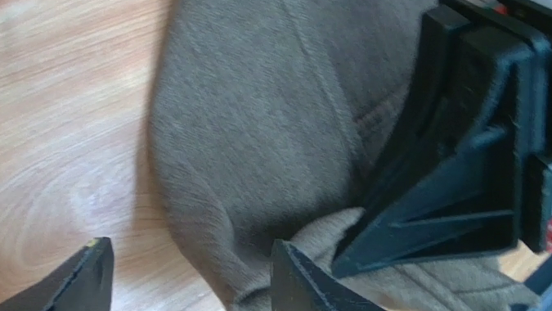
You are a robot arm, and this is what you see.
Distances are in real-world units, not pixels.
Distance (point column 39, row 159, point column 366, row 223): 0.142 metres
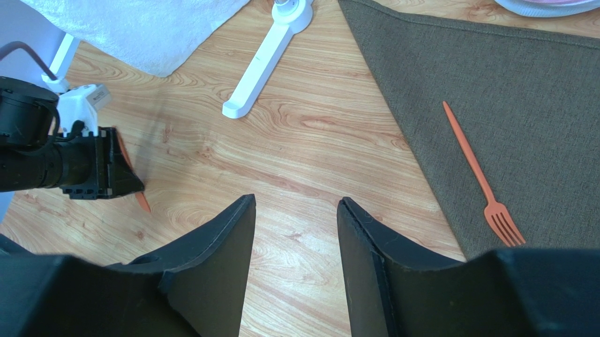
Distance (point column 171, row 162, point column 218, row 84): 0.148 metres
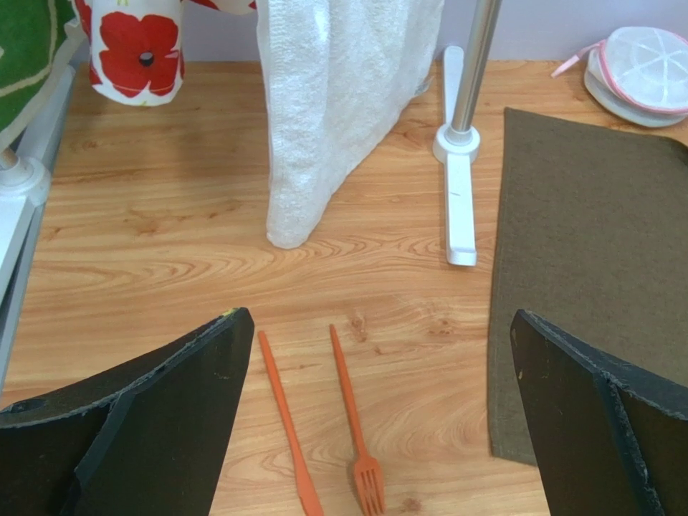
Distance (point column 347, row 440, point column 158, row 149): 0.407 metres
